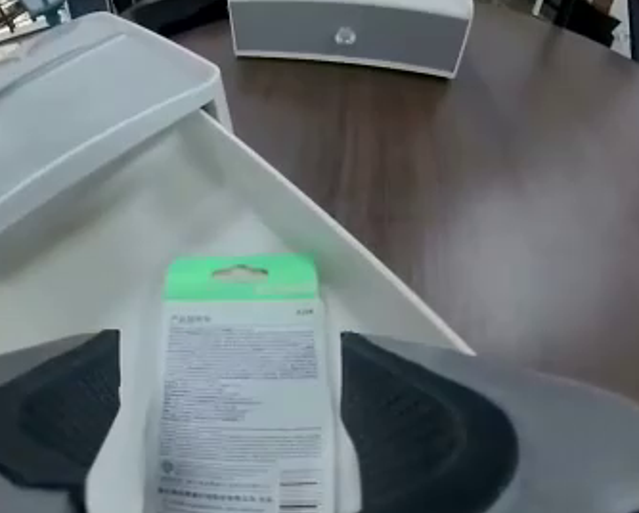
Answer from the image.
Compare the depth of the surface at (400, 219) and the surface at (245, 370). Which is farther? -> surface at (400, 219)
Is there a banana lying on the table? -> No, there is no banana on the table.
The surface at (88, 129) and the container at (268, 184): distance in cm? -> 10.3
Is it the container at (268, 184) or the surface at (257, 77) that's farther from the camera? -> surface at (257, 77)
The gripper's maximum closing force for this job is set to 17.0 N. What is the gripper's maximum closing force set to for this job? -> 17.0 N
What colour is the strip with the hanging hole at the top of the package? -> The strip is bright green.
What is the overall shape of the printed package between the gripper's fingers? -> A flat rectangle
